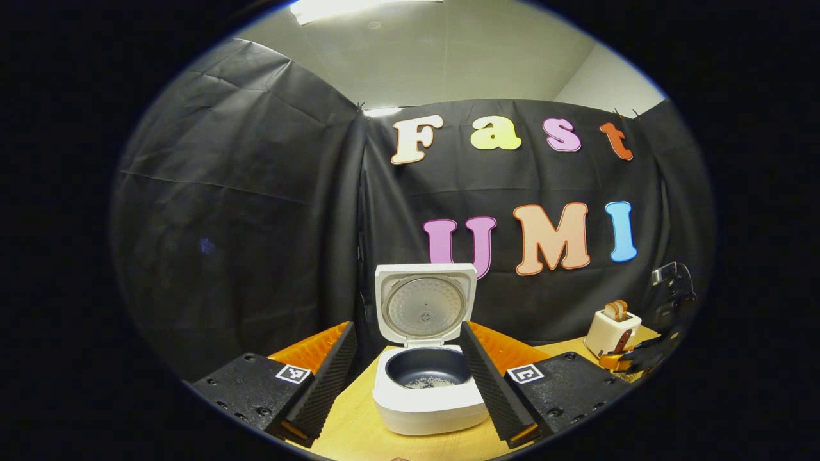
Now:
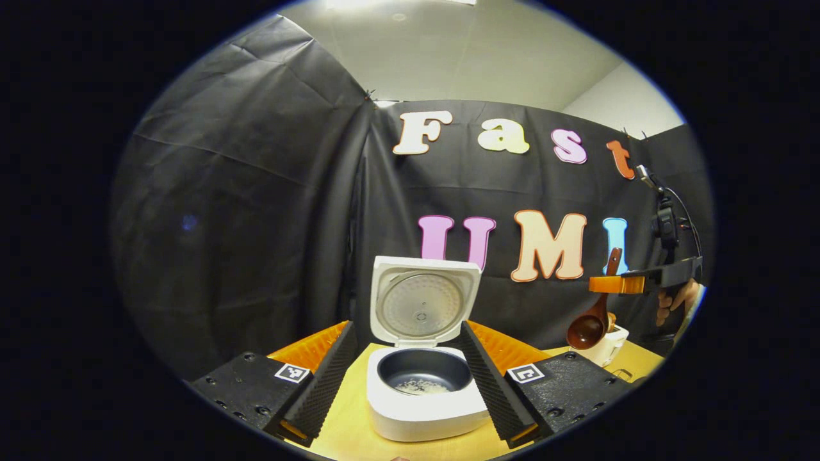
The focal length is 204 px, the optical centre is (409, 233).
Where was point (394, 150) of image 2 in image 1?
[392, 160]
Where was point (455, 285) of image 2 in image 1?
[453, 286]
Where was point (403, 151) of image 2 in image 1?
[400, 160]
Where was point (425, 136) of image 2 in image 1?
[420, 142]
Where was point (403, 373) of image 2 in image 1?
[413, 371]
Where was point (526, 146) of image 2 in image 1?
[519, 141]
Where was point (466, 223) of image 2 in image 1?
[468, 224]
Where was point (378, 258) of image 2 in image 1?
[379, 267]
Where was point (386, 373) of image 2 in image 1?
[396, 372]
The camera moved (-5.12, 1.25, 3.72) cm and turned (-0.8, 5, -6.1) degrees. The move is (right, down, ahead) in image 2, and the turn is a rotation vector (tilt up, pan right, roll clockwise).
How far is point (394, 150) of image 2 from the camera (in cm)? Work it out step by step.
Match in image 1: (392, 160)
Lens distortion: too large to triangulate
Estimated depth ≈ 93.0 cm
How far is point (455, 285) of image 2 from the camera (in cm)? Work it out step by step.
Match in image 1: (453, 286)
Lens distortion: too large to triangulate
Estimated depth ≈ 42.1 cm
